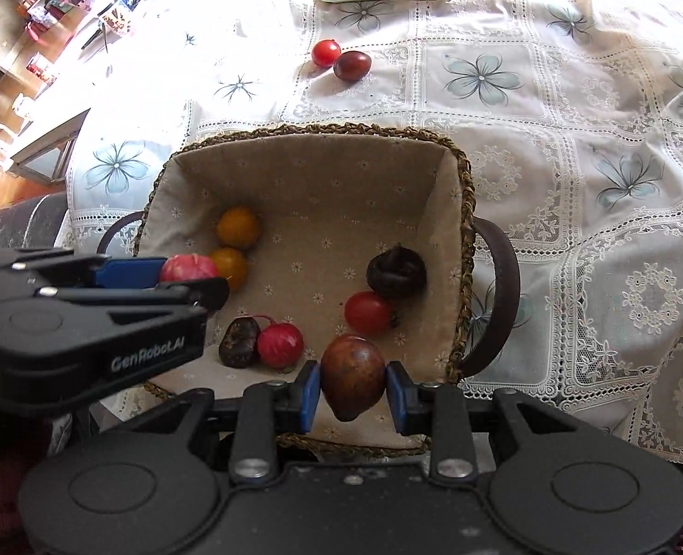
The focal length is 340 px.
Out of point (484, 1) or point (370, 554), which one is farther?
point (484, 1)

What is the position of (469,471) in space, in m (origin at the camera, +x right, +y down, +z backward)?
(0.023, 0.036, -0.053)

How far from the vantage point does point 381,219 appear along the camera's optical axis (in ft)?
0.92

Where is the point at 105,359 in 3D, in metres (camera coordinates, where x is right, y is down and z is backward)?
(-0.066, 0.022, -0.078)

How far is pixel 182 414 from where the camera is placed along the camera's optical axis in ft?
0.26

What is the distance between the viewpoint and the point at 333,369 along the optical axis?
0.439 ft

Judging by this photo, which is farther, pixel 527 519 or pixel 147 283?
pixel 147 283

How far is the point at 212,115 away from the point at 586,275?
15.00 inches

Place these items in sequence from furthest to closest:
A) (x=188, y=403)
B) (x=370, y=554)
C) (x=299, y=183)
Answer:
(x=299, y=183) → (x=188, y=403) → (x=370, y=554)

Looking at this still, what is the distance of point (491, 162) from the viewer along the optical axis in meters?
0.25

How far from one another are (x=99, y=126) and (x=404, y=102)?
35.4cm

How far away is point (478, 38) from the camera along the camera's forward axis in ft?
0.97

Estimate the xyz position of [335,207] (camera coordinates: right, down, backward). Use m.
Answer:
(-0.006, -0.058, -0.283)

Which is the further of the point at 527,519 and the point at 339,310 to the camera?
the point at 339,310

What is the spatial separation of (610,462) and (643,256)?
0.19 metres

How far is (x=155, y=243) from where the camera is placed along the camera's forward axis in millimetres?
252

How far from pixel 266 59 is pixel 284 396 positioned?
1.358ft

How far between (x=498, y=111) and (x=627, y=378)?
0.25 m

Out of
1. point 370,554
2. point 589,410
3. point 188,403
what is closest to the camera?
point 370,554

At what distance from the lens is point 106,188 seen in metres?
0.30

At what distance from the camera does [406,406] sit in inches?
3.74

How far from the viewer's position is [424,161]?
205 mm

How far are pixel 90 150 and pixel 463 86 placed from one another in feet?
1.34
